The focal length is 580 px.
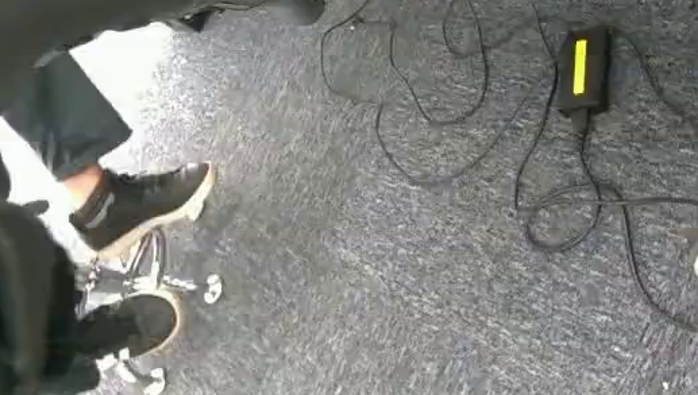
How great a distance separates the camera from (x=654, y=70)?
0.65m

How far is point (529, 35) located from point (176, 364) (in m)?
0.84

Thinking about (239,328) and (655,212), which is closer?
(655,212)

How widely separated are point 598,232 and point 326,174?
1.621 feet

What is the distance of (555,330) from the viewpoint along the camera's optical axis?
633mm

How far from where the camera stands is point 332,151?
1012 millimetres

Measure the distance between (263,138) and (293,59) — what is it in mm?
177

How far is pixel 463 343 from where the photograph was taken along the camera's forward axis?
0.71 meters

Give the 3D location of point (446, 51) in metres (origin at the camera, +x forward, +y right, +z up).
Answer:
(0.901, 0.154, 0.231)

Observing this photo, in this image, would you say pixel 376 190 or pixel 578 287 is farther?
pixel 376 190

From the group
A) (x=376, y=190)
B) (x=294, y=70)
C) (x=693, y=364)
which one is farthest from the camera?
(x=294, y=70)

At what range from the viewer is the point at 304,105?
1122 mm

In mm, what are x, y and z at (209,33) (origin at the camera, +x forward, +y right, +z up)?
(1528, -356, 427)

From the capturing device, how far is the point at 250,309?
101.4 cm

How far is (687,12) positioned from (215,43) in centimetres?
112.3

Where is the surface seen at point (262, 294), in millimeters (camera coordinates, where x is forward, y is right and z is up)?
(1007, -144, -165)

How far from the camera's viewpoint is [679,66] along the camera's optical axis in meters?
0.63

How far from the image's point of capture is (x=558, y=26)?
2.520 feet

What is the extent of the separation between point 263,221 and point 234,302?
15.2 centimetres

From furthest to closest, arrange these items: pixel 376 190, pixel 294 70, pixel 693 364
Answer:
pixel 294 70 → pixel 376 190 → pixel 693 364

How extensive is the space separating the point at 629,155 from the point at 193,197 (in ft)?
2.54

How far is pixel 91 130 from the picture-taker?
102.6cm

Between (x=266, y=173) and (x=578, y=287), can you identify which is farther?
(x=266, y=173)
